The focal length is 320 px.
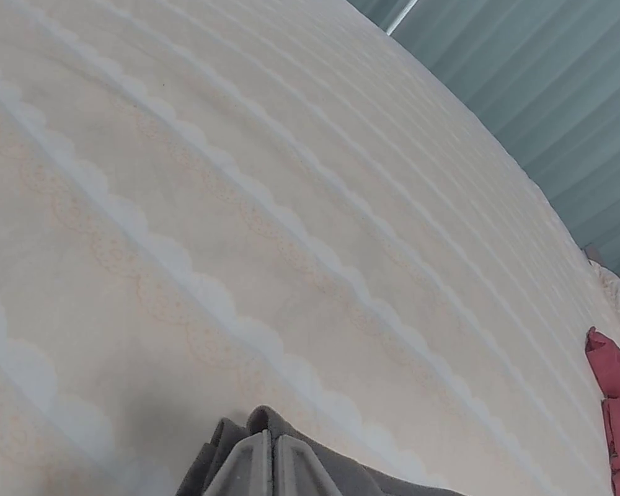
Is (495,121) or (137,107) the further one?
(495,121)

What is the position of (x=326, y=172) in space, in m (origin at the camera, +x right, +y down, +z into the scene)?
(0.014, -0.061, 0.259)

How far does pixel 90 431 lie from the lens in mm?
85

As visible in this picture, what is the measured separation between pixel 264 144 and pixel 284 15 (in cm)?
40.6

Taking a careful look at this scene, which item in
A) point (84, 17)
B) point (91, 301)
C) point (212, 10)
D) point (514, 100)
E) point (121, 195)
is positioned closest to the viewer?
point (91, 301)

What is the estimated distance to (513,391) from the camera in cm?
25.8

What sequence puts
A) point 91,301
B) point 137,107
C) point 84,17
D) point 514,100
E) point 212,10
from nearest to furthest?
point 91,301
point 137,107
point 84,17
point 212,10
point 514,100

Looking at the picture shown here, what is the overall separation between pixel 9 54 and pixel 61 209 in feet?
0.487

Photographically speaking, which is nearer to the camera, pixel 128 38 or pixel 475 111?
pixel 128 38

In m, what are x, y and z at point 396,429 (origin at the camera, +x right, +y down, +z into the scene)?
(0.051, 0.100, 0.162)

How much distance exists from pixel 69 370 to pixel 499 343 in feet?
1.104

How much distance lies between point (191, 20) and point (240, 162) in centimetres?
22.9

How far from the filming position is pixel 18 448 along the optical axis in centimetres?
6.7

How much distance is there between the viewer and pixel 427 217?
0.323 metres

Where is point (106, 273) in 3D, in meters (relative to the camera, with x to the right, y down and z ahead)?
(-0.086, 0.009, 0.119)

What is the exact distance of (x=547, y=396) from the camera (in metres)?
0.302

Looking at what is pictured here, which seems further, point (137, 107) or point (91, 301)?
point (137, 107)

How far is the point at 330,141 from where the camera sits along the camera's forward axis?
294mm

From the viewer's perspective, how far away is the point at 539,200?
924mm

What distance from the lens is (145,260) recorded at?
0.133 m

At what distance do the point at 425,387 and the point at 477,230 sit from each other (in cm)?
26.9

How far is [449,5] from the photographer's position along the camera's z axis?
3.603ft

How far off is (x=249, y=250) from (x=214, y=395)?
7.8 cm
